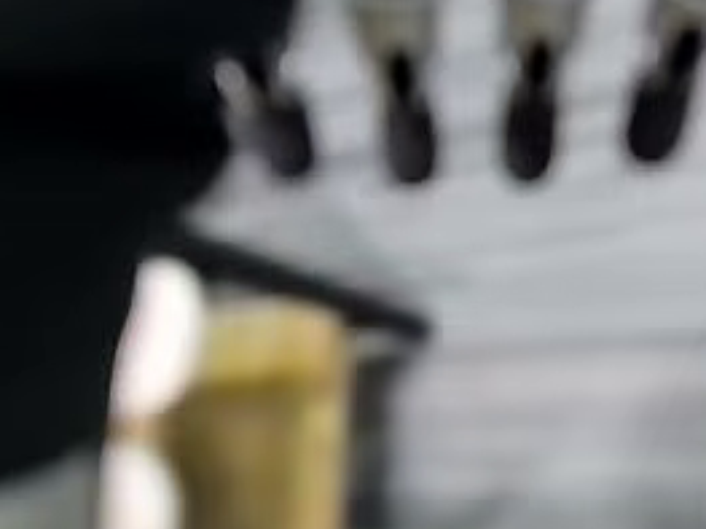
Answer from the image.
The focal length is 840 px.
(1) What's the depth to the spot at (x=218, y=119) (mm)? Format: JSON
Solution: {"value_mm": 89}
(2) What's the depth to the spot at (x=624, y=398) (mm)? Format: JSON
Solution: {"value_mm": 639}
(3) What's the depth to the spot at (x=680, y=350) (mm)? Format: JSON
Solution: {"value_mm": 619}
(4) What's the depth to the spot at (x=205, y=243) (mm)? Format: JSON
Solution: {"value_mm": 580}
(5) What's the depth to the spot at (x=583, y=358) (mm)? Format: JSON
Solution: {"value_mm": 667}
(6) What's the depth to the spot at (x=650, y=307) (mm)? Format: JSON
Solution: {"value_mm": 641}
